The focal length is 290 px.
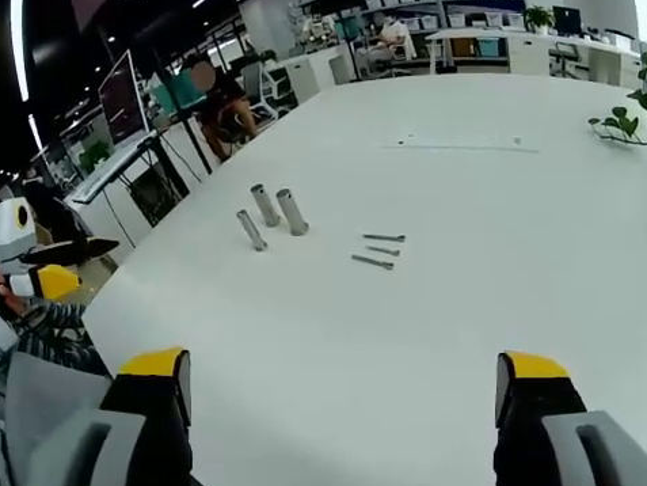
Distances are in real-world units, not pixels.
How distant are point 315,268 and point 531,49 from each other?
2829 millimetres

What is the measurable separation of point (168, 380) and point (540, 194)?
418 millimetres

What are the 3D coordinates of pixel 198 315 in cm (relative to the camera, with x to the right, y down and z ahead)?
(-16.1, 9.5, 33.7)

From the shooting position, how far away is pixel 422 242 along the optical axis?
1.029ft

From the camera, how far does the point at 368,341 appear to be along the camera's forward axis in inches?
9.73

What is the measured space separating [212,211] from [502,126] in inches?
23.91

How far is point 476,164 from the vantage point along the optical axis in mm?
387

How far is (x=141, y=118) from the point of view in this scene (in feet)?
1.879

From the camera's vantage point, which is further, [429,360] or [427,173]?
[427,173]

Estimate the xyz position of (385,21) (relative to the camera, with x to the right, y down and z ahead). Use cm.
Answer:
(107.1, -383.9, 379.8)

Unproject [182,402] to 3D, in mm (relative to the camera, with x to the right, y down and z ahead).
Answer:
(-47, 53, 76)

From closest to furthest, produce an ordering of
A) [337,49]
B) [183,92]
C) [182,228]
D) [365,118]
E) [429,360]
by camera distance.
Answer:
[429,360]
[182,228]
[365,118]
[183,92]
[337,49]

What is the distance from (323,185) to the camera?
47.4cm

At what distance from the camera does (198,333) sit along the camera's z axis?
1.031 feet

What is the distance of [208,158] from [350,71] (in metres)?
2.589

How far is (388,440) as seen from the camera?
0.176 m

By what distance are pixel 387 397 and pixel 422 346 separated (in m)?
0.053

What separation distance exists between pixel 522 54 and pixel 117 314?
308.9cm

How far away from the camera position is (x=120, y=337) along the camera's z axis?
0.350 m

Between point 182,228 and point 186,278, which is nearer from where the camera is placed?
point 186,278

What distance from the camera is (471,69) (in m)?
3.356

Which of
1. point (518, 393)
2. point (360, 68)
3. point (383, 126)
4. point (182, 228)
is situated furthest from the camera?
point (360, 68)

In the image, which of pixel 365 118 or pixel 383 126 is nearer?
pixel 383 126
